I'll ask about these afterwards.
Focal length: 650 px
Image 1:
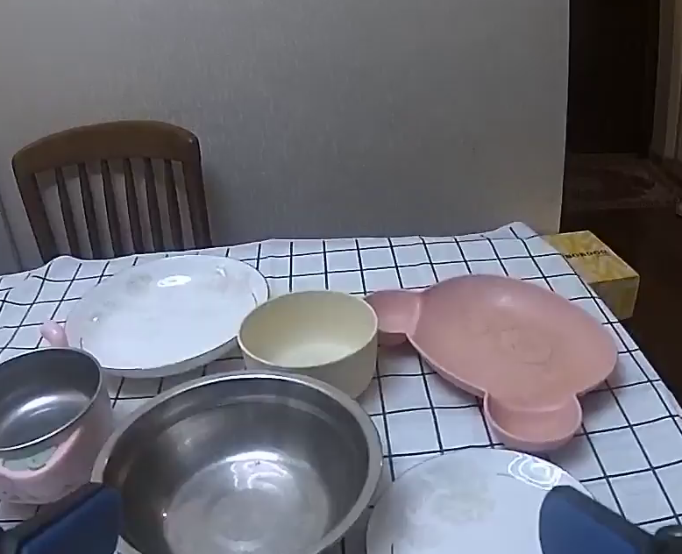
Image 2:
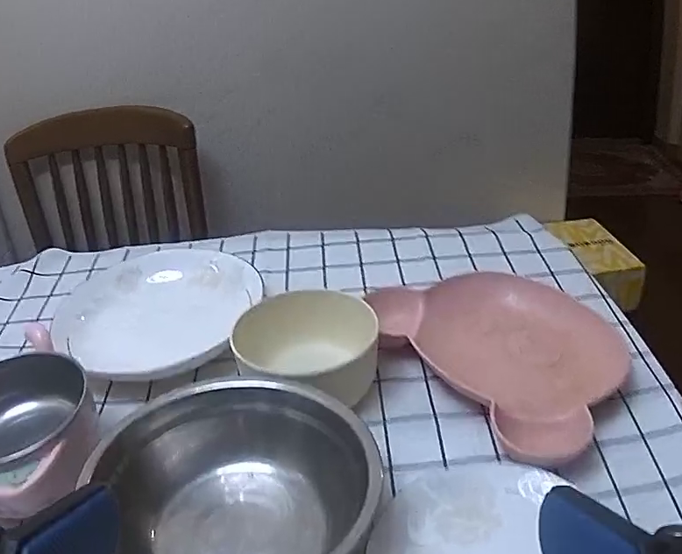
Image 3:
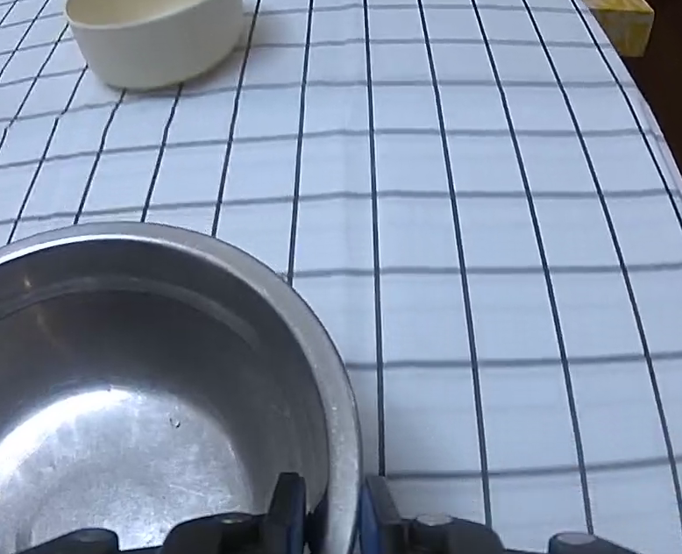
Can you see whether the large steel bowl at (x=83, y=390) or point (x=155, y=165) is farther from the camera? point (x=155, y=165)
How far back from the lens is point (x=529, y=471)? about 22.9 centimetres
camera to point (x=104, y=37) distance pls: about 34.2 centimetres
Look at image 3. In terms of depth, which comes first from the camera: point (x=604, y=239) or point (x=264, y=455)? point (x=264, y=455)
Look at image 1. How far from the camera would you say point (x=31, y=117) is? about 128.6 centimetres
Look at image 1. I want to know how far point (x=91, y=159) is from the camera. about 130.4 centimetres
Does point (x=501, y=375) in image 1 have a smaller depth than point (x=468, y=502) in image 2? nope
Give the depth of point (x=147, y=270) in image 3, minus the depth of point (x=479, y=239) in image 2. -52.8 centimetres
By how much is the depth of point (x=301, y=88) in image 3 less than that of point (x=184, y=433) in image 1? 8.6 centimetres
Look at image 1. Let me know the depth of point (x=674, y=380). about 162.0 centimetres
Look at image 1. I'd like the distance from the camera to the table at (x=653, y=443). about 45.0 centimetres
